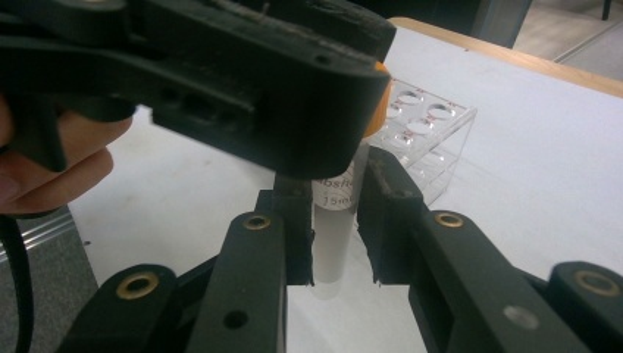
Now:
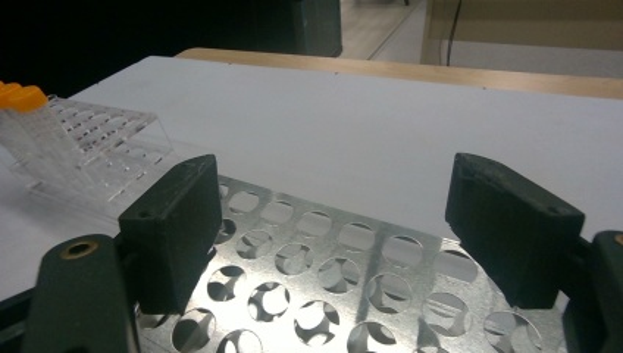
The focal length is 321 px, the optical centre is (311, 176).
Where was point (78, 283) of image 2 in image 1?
on the gripper
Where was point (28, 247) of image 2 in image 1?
hidden
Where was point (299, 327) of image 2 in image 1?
out of view
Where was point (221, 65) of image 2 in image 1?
[455, 50]
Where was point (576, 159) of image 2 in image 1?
out of view
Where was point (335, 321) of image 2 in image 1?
out of view
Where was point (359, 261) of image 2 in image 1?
out of view
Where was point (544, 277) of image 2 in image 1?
on the gripper
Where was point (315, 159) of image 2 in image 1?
out of view
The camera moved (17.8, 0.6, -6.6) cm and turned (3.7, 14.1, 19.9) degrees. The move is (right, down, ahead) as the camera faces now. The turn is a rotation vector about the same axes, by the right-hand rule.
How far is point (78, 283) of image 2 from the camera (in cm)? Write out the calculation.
Same point in image 1: it moves with the camera, so can't triangulate
Depth ≈ 5.5 cm
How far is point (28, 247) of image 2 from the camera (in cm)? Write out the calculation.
Same point in image 1: hidden, so can't triangulate
Depth ≈ 28.1 cm
